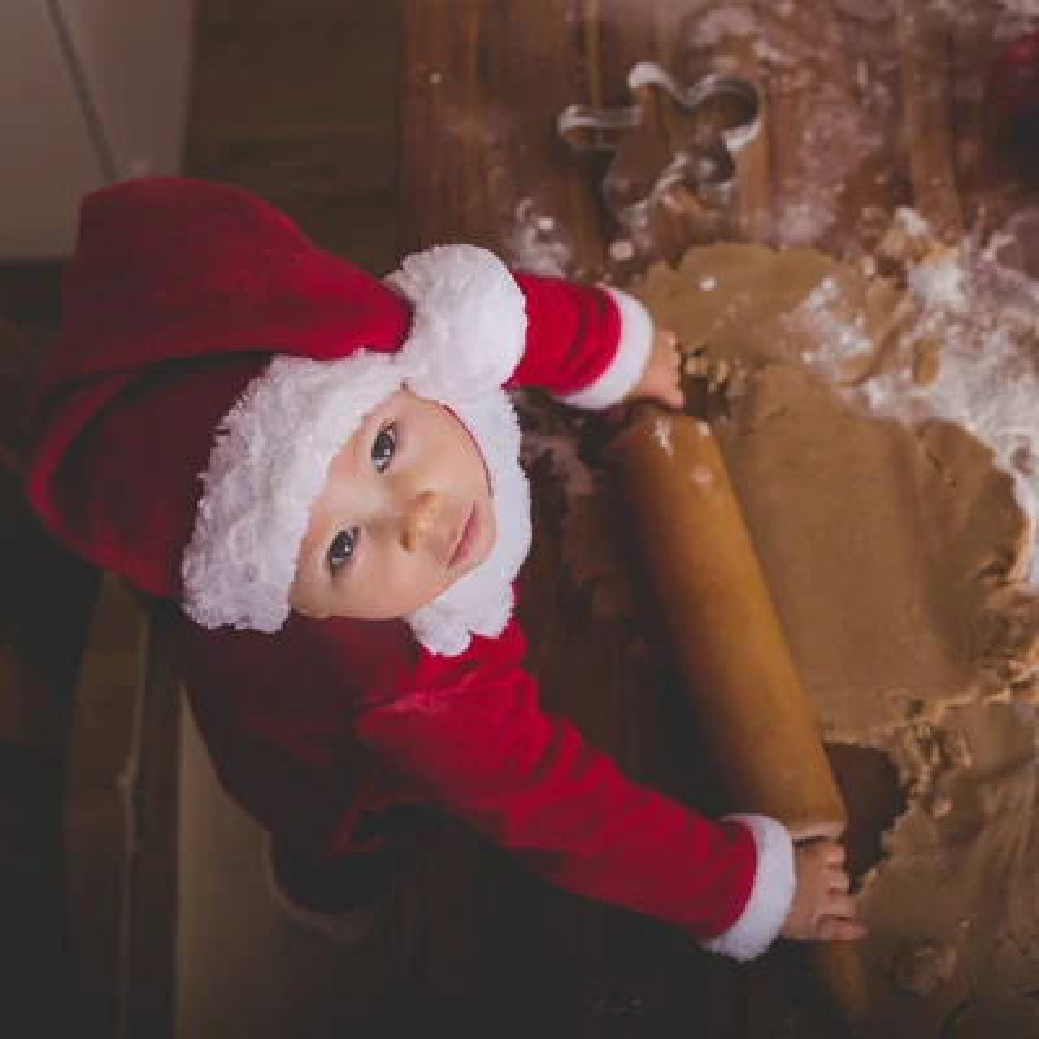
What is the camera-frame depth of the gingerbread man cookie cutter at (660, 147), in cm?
115.5
